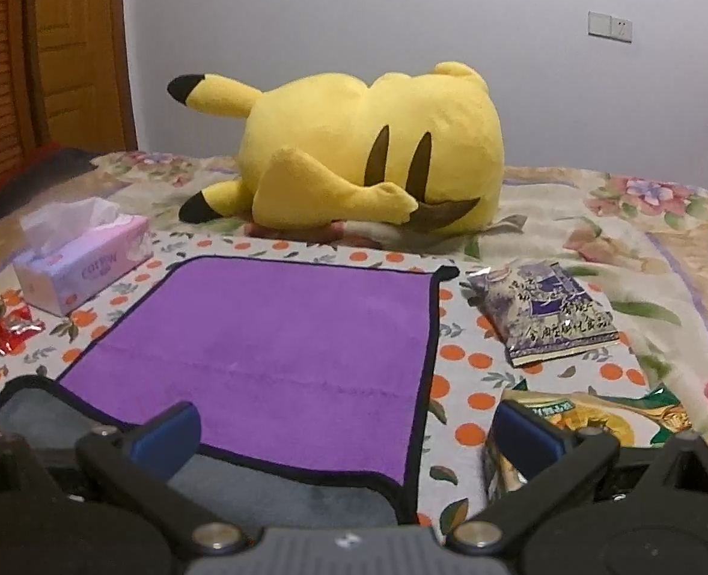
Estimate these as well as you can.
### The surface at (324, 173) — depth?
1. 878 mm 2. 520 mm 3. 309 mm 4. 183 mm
2

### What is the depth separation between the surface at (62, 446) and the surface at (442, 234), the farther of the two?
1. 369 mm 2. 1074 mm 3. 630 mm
1

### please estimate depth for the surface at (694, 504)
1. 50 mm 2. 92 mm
1

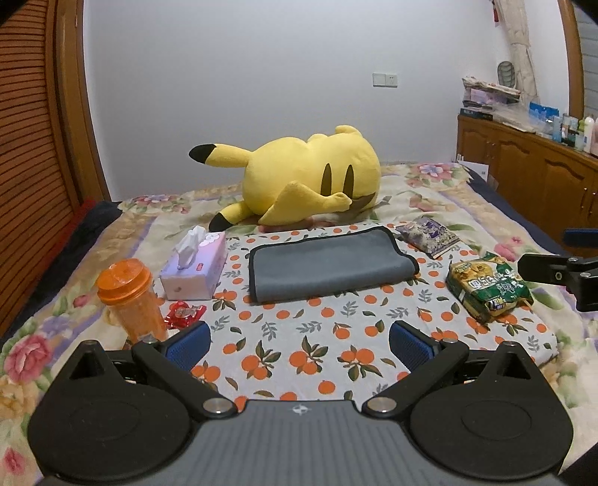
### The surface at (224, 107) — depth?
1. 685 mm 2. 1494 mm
2

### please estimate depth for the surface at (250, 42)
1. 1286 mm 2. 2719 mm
1

